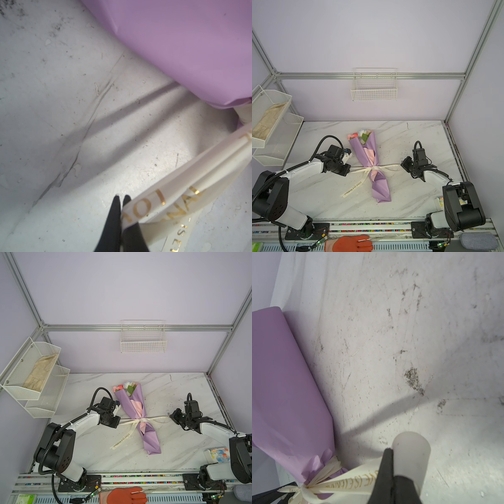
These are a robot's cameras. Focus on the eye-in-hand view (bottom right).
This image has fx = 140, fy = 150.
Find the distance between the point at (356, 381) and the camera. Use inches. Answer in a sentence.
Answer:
It's roughly 7.8 inches from the lens.
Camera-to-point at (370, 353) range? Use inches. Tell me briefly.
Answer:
About 6.8 inches from the camera.
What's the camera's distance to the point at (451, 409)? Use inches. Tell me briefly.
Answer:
Somewhere near 4.4 inches.
